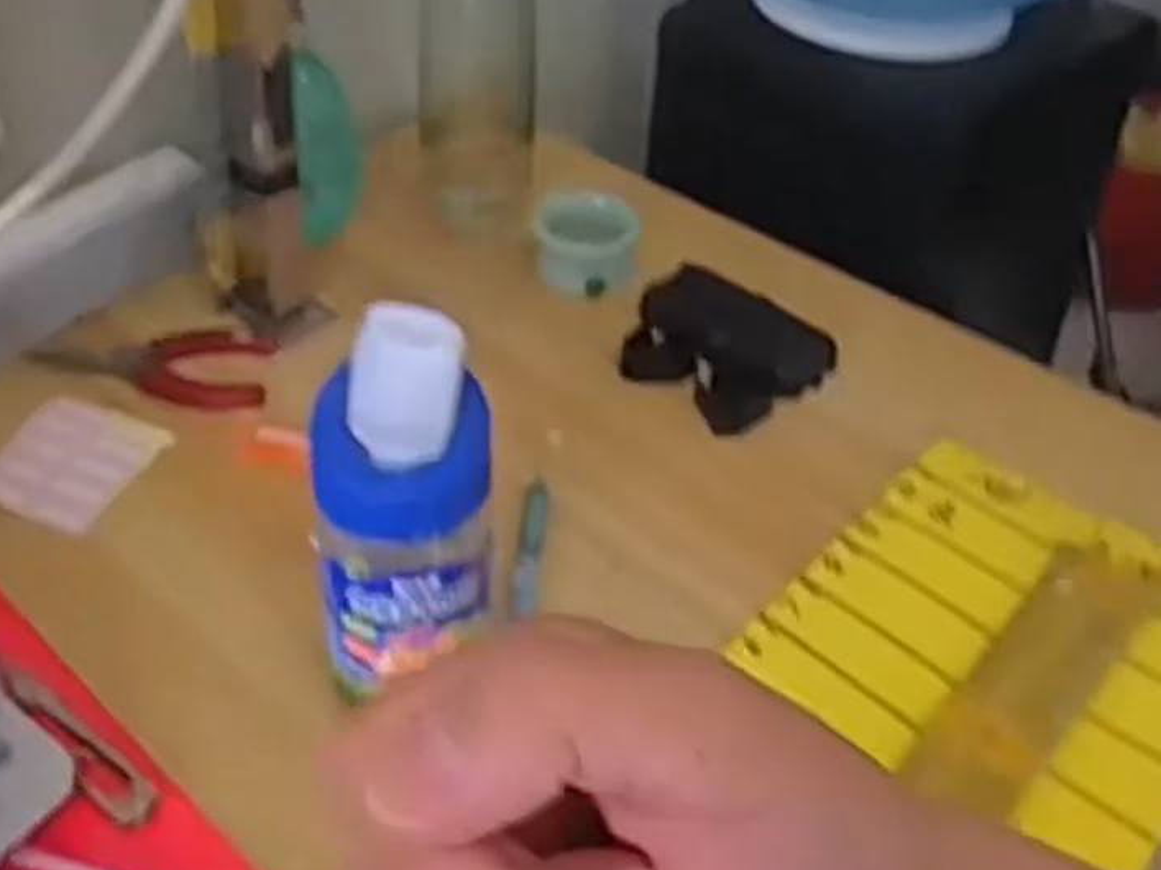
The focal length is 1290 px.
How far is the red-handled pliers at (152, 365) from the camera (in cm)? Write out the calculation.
Edge pixels: (28, 355), (271, 355)
Actual span parallel to the image plane: about 13.1 cm
Span in pixels = 271 - 28 = 243 px
Distance = focal length * actual span / span in pixels = 1290 * 13.1 / 243 = 69.5 cm
